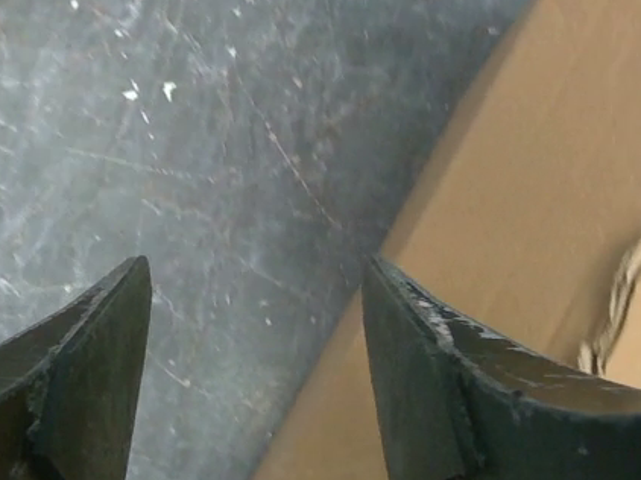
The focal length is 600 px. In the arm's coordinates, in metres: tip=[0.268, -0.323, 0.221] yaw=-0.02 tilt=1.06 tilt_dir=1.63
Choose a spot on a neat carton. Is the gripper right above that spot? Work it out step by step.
Neat carton: at (584, 146)
Where the gripper would land: (303, 283)
Offset right in the image ≈ 0.096 m
Offset up in the image ≈ 0.036 m
Image right, in the arm's axes = (cos(yaw), sin(yaw)) = (cos(-0.02), sin(-0.02)) = (1.000, -0.020)
Image up, in the arm's axes = (-sin(yaw), cos(yaw)) = (0.020, 1.000)
Move = offset right × image right + offset up × image up = 0.096 × (1.000, -0.020) + 0.036 × (0.020, 1.000) = (0.097, 0.034) m
Target = tip + move = (0.268, -0.323) + (0.097, 0.034) = (0.365, -0.289) m
Length of the move = √(0.097² + 0.034²) = 0.103 m
Lined up (within 0.02 m)? 0.103 ≥ 0.02, so no
